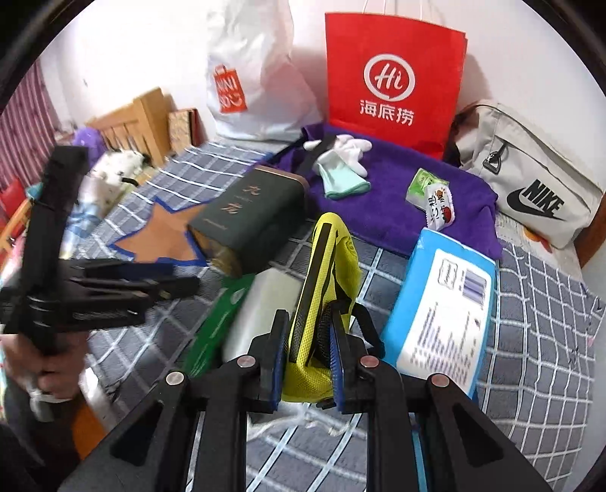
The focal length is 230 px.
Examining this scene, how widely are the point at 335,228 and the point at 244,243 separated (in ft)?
0.331

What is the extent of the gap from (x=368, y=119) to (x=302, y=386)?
416 mm

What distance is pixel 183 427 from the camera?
0.160 ft

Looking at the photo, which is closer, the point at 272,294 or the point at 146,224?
the point at 272,294

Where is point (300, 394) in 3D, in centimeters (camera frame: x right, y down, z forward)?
(-0.3, 6.1, 9.1)

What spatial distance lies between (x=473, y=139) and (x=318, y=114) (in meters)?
0.302

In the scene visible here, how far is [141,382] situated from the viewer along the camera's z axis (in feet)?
0.552

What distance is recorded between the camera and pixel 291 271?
0.818 ft

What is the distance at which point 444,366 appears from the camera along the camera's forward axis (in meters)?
0.129

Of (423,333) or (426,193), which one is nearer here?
(423,333)

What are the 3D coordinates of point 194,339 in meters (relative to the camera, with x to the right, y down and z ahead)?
(-0.112, 0.080, 0.200)

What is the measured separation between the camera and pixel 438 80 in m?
0.234

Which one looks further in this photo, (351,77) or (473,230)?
(351,77)

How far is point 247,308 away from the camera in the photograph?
0.175 metres

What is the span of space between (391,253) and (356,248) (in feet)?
0.137

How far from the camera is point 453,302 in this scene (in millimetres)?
156

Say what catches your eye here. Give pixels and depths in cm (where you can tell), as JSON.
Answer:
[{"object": "blue wipes pack", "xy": [443, 303], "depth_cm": 15.7}, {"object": "purple towel", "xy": [409, 223]}, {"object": "red paper bag", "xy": [394, 76], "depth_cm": 26.6}]

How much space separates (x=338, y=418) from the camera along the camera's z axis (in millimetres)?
157
